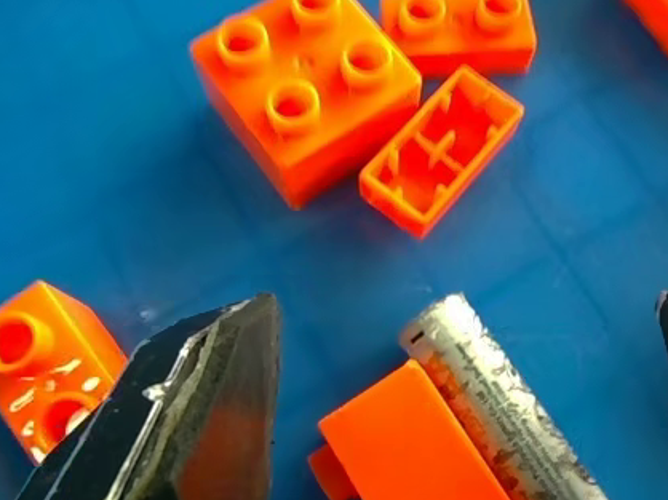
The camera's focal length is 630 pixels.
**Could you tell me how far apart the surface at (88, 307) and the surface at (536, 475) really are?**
Straight line: 8.4 centimeters.

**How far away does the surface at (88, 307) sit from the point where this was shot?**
Depth: 12.1 centimeters.

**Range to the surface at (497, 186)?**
Close to 12.8 centimeters.

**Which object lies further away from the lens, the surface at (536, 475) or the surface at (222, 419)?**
My answer is the surface at (536, 475).

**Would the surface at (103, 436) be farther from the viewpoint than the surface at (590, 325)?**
No.

